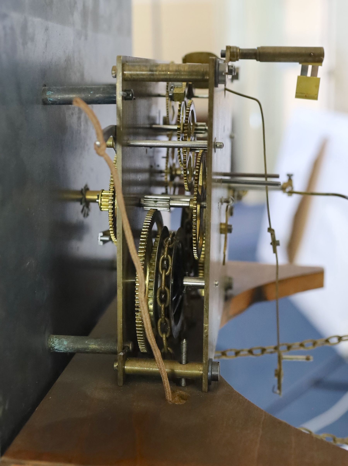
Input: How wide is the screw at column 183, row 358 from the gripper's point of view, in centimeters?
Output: 0.3 centimeters
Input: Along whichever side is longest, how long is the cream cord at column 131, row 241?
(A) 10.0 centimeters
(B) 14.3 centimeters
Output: B
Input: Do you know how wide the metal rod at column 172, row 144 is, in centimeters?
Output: 0.3 centimeters
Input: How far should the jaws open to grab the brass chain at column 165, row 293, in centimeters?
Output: 0.6 centimeters
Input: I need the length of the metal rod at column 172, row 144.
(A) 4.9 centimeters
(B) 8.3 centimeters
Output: A
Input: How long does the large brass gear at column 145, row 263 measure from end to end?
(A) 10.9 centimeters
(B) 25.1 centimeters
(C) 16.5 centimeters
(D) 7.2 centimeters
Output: D
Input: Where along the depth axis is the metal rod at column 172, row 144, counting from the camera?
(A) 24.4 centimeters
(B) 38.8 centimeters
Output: B
